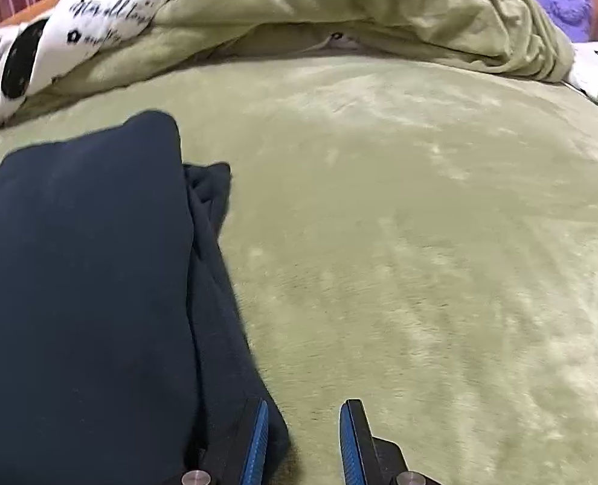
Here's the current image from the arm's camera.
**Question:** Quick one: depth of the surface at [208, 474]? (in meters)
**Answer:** ~0.070 meters.

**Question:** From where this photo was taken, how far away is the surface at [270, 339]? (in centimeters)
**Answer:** ~18.5 centimeters.

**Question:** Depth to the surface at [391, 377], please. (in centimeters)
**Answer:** ~16.4 centimeters.

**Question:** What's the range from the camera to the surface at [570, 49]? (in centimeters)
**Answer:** ~55.5 centimeters.

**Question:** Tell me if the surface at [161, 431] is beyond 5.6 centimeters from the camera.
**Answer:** Yes.

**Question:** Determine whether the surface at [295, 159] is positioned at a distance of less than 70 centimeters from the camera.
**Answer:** Yes.

